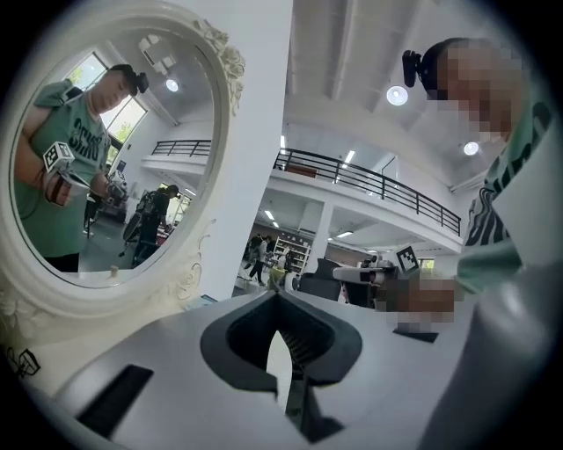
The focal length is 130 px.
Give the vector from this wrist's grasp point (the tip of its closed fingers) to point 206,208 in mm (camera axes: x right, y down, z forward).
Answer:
(-235, -104, 270)

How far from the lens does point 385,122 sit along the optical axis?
2.854 metres

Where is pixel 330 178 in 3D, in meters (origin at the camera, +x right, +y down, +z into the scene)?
(1.209, -1.109, 2.978)

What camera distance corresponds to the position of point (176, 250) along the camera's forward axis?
0.304m

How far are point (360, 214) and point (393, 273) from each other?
2.963 meters

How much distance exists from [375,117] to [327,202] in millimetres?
3430

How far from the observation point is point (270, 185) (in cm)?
288.6

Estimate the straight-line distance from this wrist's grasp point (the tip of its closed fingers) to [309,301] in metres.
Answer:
0.028

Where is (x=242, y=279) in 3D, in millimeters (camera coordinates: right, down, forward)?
(-845, 1225, 2834)

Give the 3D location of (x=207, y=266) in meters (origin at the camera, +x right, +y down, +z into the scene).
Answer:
(-0.286, 0.165, 0.475)

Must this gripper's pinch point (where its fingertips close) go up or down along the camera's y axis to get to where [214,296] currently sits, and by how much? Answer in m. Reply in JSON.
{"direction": "down", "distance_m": 0.320}

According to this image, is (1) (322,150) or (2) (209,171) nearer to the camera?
(2) (209,171)

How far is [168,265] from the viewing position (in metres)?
0.281

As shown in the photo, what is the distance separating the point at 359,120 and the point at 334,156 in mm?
1460

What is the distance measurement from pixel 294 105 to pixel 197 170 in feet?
11.425

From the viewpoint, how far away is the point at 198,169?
10.590 ft

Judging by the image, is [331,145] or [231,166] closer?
[231,166]

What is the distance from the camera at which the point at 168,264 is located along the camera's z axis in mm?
282

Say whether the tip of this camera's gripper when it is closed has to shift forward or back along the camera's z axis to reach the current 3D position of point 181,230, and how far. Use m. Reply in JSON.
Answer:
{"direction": "forward", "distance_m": 0.225}

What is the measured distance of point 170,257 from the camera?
28.8 centimetres

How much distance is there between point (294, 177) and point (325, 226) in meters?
1.256

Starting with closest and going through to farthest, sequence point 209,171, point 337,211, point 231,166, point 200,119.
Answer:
point 209,171 < point 231,166 < point 337,211 < point 200,119

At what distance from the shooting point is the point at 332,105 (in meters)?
3.058

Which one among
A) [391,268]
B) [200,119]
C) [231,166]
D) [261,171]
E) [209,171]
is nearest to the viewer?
[391,268]

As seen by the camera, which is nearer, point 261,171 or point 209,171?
point 209,171

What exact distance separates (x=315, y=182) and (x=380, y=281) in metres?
2.790

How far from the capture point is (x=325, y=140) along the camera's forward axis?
3.808 metres
